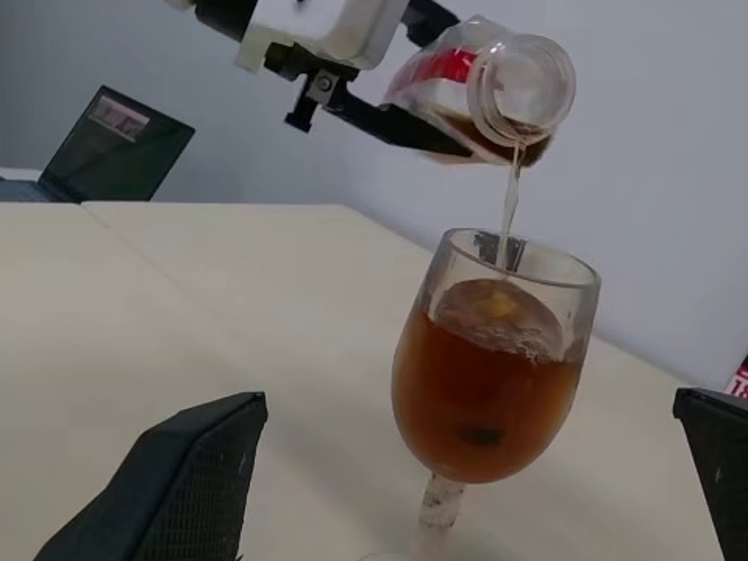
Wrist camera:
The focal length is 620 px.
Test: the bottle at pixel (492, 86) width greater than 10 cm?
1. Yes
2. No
2
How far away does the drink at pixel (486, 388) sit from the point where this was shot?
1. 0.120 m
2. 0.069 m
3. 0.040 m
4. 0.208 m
4
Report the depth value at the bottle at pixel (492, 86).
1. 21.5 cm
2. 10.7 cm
1
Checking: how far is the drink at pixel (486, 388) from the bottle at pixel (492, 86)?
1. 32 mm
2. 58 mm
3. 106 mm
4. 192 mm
3
